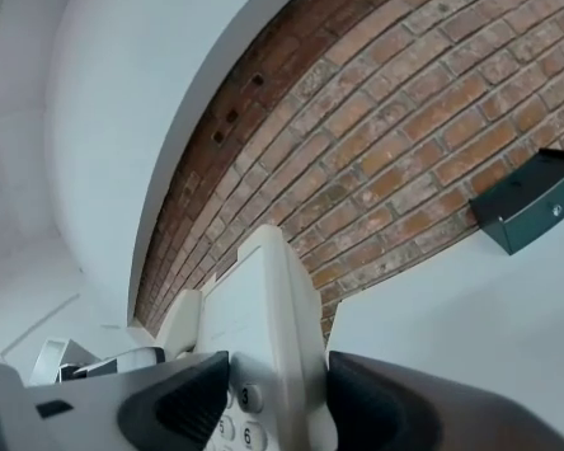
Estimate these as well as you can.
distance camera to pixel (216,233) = 0.697 m
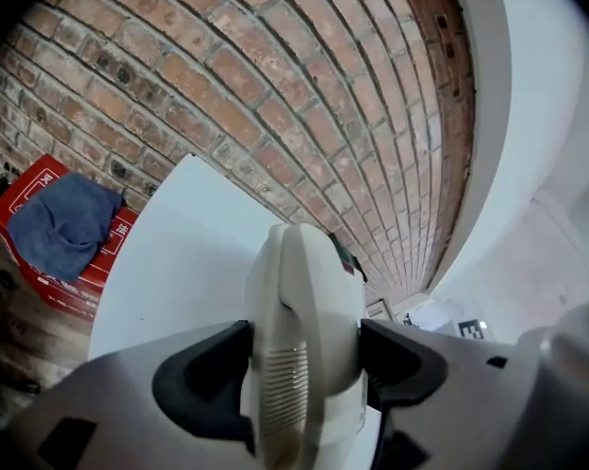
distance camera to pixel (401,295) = 1.867 m
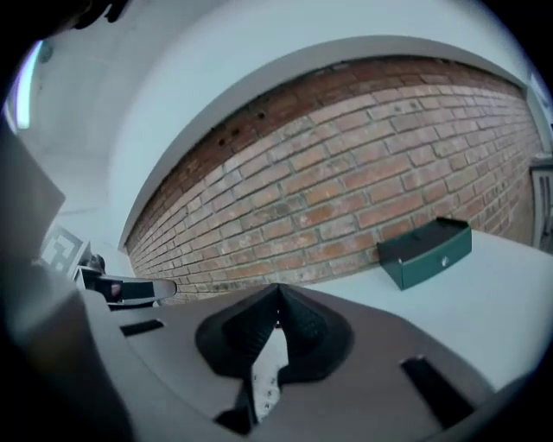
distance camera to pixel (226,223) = 0.515 m
